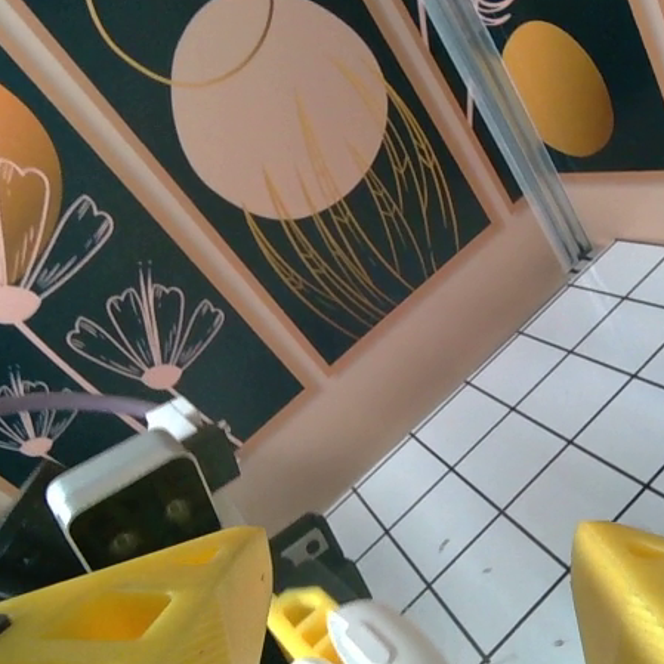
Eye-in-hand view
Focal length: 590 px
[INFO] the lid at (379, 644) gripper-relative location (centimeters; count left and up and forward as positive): [0.9, -5.5, 2.4]
